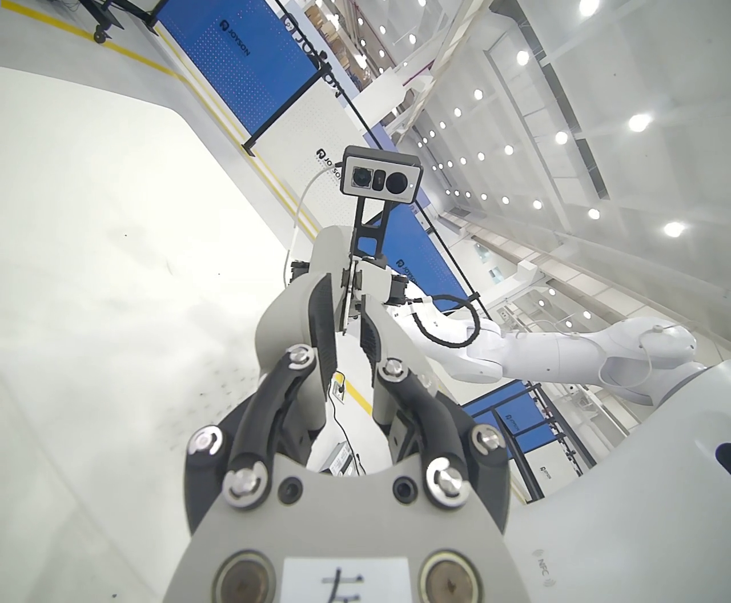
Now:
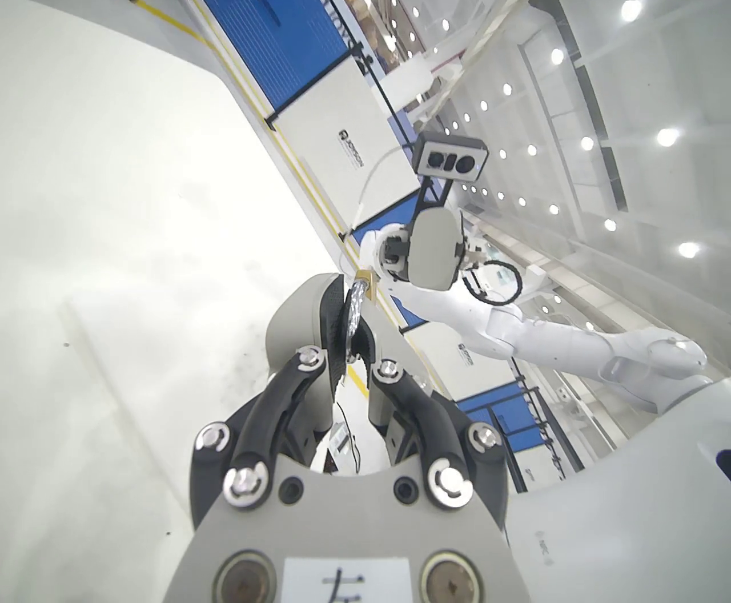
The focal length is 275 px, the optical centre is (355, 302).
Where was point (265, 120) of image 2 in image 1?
[242, 146]
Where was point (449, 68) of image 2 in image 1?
[420, 80]
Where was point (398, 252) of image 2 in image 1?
moved
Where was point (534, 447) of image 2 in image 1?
[545, 445]
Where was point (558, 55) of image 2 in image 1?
[524, 56]
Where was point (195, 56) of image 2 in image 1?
[168, 91]
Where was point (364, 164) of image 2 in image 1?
hidden
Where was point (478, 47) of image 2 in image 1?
[445, 57]
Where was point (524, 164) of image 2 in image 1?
[503, 164]
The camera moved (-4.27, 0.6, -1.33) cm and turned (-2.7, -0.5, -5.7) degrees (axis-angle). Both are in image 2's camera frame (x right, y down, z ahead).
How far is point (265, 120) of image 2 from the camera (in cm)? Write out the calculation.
Same point in image 1: (242, 146)
Lens distortion: small
Without the rotation = (242, 146) rotated by (2.7, 0.5, 5.7) degrees = (259, 118)
Parallax in x = 259 - 265 = -6 px, too small to triangulate
Estimated depth ≈ 275.4 cm
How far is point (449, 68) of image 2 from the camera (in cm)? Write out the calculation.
Same point in image 1: (420, 80)
Lens distortion: too large to triangulate
Estimated depth ≈ 519.7 cm
